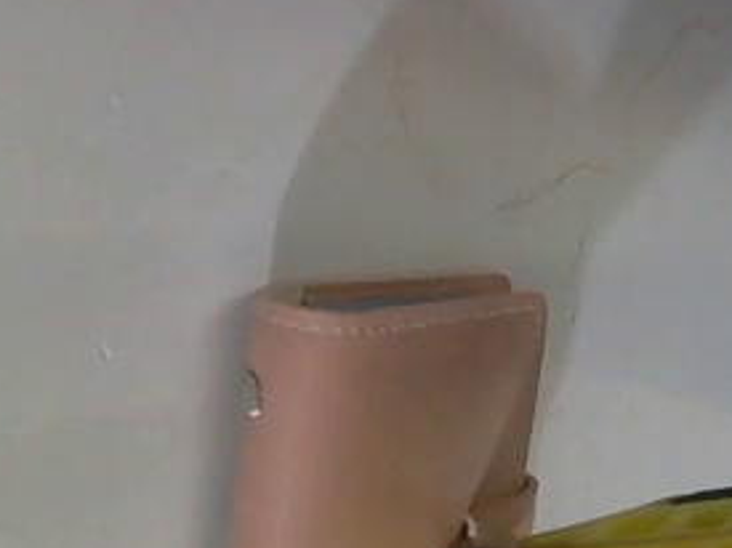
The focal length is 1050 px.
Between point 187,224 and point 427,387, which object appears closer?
point 187,224

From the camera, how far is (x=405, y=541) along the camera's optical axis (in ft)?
0.595

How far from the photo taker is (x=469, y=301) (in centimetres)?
18.8

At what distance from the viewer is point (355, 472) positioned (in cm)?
16.6

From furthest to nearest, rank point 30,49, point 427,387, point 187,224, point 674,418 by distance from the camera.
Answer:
point 674,418 → point 427,387 → point 187,224 → point 30,49

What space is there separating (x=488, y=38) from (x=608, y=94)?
4.9cm

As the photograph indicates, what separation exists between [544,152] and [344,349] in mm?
89

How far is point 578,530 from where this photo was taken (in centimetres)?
19.8

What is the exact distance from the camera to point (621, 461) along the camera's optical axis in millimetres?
282

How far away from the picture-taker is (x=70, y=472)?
148 mm

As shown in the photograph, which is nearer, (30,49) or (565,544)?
(30,49)

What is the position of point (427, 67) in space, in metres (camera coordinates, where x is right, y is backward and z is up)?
(0.011, -0.194, 0.038)

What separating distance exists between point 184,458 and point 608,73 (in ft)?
0.445

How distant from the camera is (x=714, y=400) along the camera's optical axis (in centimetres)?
32.1

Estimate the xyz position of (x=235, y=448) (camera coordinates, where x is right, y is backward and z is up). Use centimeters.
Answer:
(-2.2, -17.3, -2.9)

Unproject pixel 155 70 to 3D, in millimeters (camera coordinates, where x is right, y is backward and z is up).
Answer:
(-30, -147, 29)

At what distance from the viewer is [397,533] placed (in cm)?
17.9

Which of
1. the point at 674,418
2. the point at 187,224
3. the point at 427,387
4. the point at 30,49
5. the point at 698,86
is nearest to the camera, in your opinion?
the point at 30,49

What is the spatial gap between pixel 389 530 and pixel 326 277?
0.044m

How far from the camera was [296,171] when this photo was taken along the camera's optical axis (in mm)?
173

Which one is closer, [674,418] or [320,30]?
[320,30]
